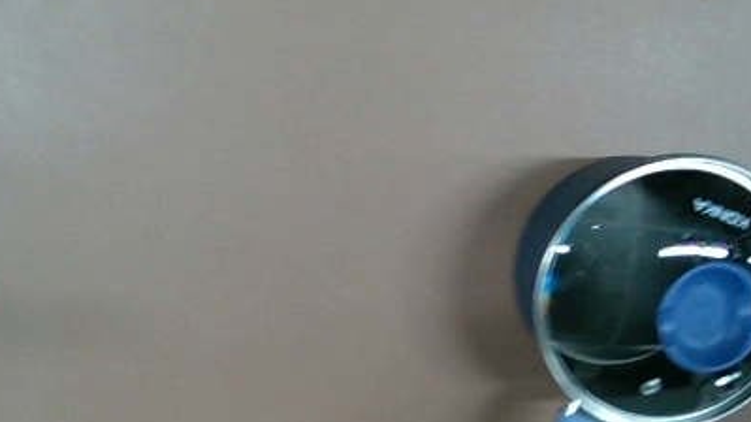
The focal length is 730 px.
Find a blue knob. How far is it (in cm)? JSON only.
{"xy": [706, 323], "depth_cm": 40.6}
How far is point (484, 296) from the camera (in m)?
0.526
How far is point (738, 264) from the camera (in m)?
0.441
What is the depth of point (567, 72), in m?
0.495
